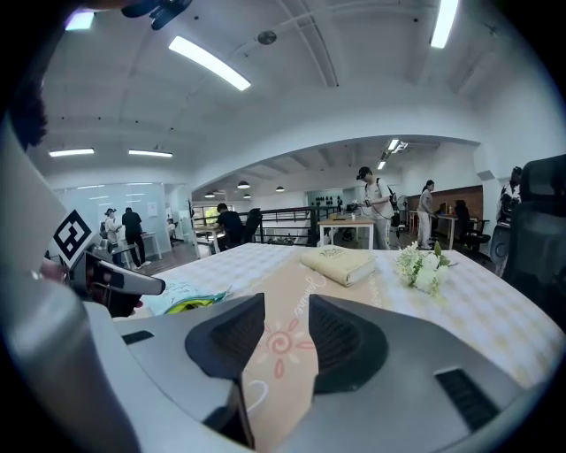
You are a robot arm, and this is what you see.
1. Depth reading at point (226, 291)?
12.5 inches
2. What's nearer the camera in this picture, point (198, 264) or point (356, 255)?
Point (356, 255)
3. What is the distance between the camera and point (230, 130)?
123.6 inches
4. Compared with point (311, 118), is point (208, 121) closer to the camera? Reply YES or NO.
NO
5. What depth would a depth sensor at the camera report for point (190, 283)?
14.0 inches
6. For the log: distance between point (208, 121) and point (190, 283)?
175.8 inches
